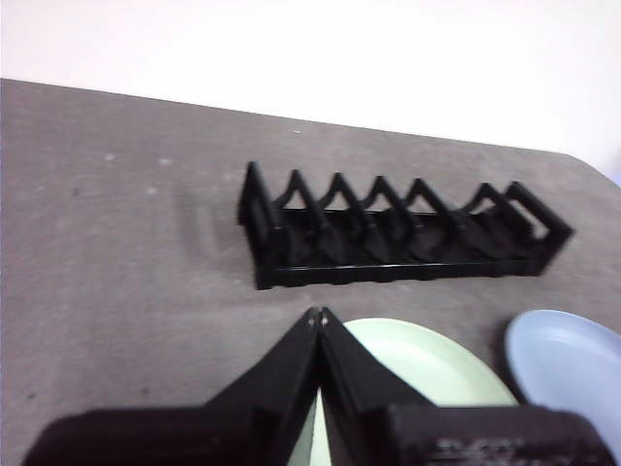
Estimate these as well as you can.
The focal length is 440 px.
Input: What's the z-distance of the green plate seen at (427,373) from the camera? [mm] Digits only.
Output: 400
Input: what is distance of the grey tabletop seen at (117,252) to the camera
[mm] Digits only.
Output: 422
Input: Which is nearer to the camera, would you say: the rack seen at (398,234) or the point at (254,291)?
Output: point at (254,291)
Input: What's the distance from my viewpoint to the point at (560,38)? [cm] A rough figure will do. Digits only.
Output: 86
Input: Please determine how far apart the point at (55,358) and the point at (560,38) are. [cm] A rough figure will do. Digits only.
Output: 98
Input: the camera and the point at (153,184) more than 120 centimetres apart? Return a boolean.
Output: false
